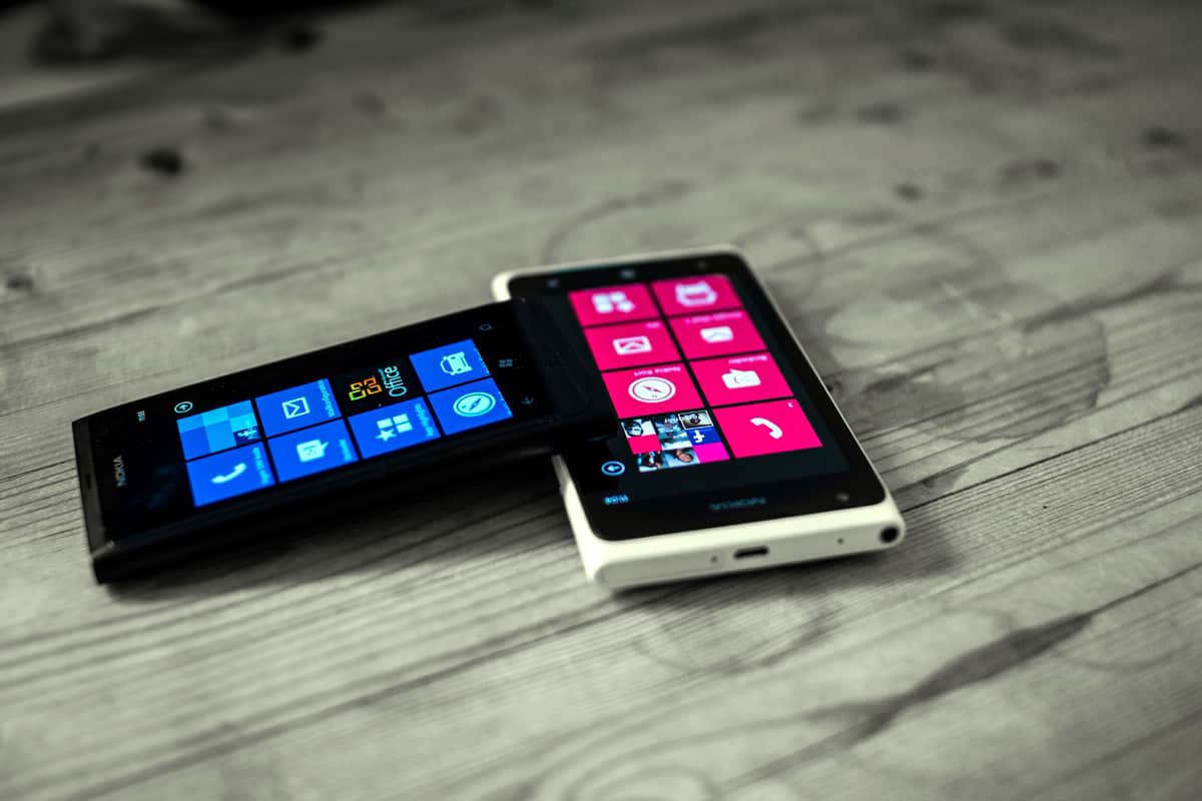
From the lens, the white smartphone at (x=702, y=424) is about 37.8 centimetres away.
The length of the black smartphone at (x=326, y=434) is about 11.1 centimetres.
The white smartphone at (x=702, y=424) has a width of 6.5 centimetres.
